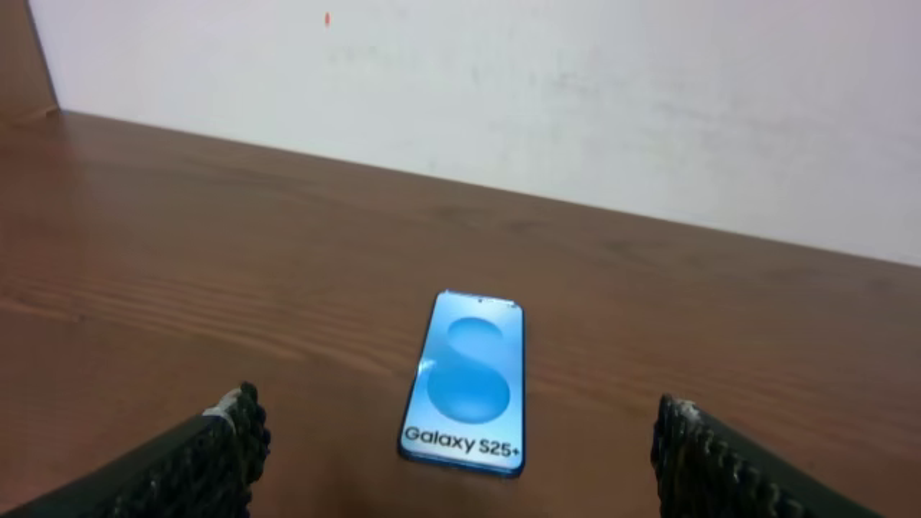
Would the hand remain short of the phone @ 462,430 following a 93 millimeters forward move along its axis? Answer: Yep.
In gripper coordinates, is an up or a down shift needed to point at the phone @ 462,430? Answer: Down.
